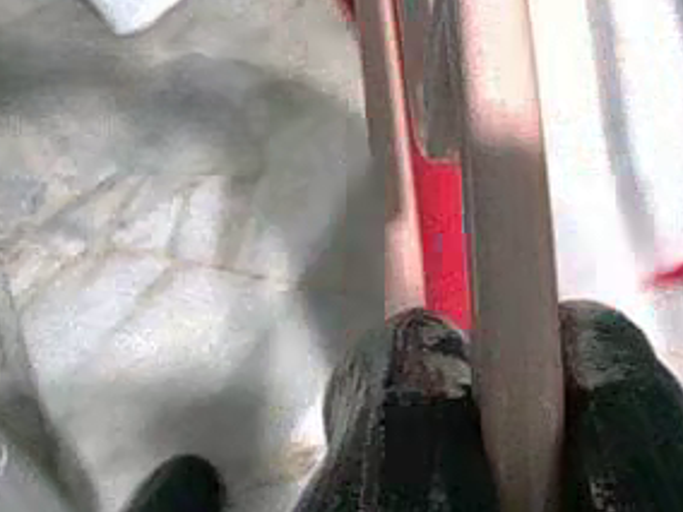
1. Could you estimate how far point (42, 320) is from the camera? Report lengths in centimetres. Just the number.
87.9
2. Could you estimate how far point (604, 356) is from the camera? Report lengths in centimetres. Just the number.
7.5
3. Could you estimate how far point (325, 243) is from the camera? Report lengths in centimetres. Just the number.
84.1
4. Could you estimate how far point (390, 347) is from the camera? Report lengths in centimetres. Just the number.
8.3
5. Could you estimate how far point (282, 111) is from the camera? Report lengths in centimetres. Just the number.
91.2
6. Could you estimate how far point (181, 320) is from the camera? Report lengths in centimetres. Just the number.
84.3
